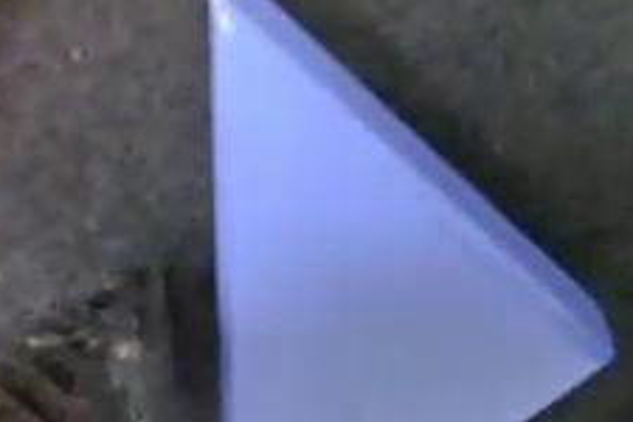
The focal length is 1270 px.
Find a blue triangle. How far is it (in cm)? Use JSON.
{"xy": [398, 324], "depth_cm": 11.0}
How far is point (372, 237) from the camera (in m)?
0.106
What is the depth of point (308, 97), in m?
0.100
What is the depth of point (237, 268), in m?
0.109
